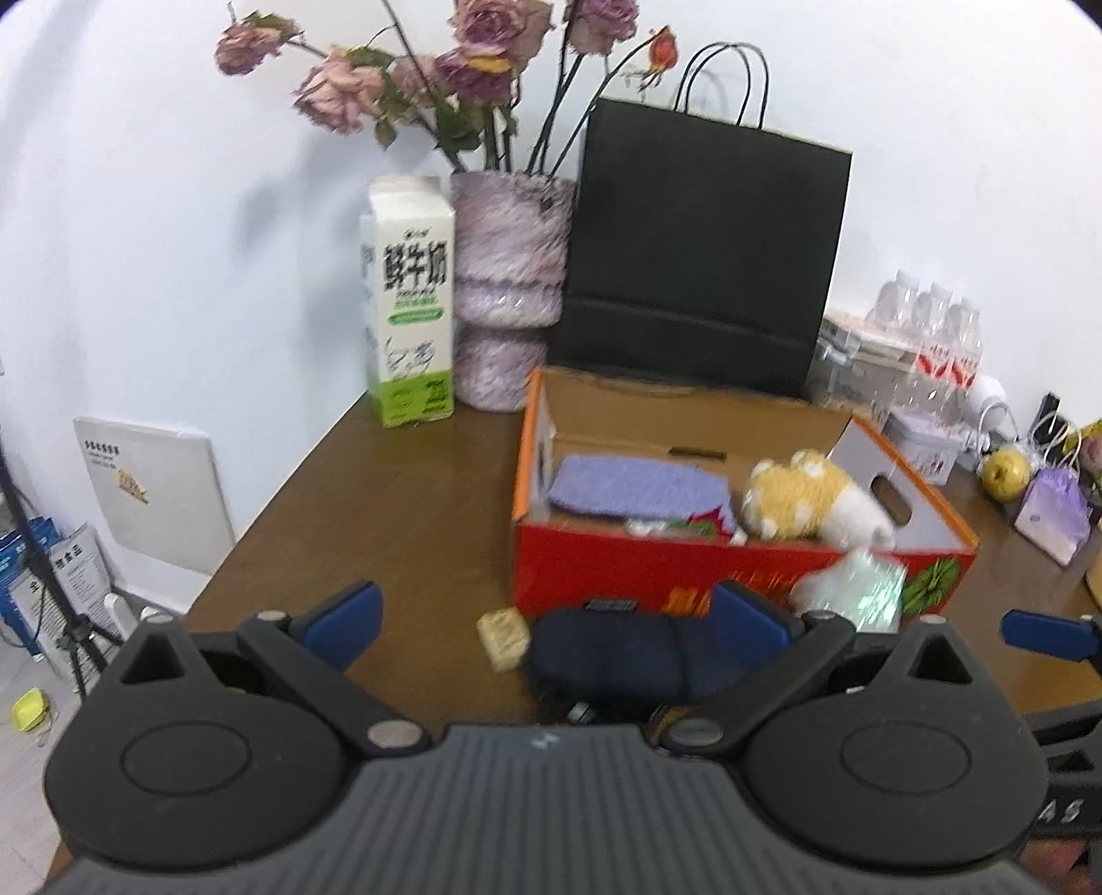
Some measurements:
### On screen, is the yellow-and-white plush positioned down or up compared with the milk carton near (410, 317)?
A: up
B: down
B: down

### In the camera view, which way is the milk carton near (410, 317) from the purple cloth near (634, 485): left or right?
A: right
B: left
B: left

### In the wrist camera image, does the milk carton near (410, 317) need to be moved right or left to be at the yellow-and-white plush?
A: left
B: right
B: right

### Is the small beige block near (506, 628) a place that the purple cloth near (634, 485) reaches by moving closer to the camera or farther from the camera?
A: farther
B: closer
B: closer

### Do you think the small beige block near (506, 628) is too wide for the gripper fingers if they open to 60 mm?
A: No
B: Yes
A: No

### depth check: moving the navy pouch to the black paper bag near (696, 262), does it go closer to the camera or farther from it?
A: closer
B: farther
B: farther

### left or right: which way does the small beige block near (506, 628) go to reach the yellow-and-white plush?
A: left
B: right
B: right

### For the navy pouch to reach the yellow-and-white plush, which depth direction relative to the camera is needed: farther or closer?
A: closer
B: farther
B: farther

